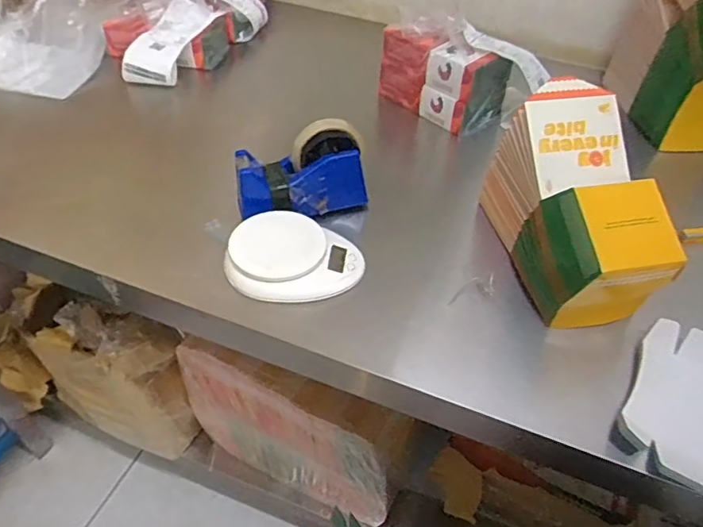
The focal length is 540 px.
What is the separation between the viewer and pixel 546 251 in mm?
540

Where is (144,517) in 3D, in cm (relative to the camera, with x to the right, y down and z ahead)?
(-45.4, 55.7, 119.9)

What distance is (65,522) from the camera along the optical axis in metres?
1.198

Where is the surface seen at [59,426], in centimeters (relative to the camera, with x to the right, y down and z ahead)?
(-69.5, 39.0, 131.4)

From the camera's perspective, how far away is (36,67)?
89.7cm

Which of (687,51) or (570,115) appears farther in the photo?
(687,51)

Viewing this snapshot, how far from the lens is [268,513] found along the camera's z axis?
3.970ft

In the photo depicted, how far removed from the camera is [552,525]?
896mm

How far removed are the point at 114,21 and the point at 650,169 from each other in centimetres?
93.8

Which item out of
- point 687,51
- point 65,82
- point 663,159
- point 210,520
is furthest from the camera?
point 210,520

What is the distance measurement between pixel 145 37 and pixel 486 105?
0.565 metres

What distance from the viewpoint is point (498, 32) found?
3.611ft

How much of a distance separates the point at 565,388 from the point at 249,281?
0.348 meters

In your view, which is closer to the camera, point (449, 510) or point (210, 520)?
point (449, 510)

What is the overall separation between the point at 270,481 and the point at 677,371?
2.690 feet

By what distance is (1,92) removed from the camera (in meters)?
0.863

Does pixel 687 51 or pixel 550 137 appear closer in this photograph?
pixel 550 137

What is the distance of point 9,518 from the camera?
1.211m

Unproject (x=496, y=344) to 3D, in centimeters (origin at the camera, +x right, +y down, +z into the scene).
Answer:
(15.5, 8.7, 56.8)

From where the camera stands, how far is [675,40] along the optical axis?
76.1 cm

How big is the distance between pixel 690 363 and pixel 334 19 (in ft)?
3.037

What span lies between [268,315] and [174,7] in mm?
634

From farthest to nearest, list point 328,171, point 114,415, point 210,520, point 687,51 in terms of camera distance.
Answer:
point 210,520
point 114,415
point 687,51
point 328,171
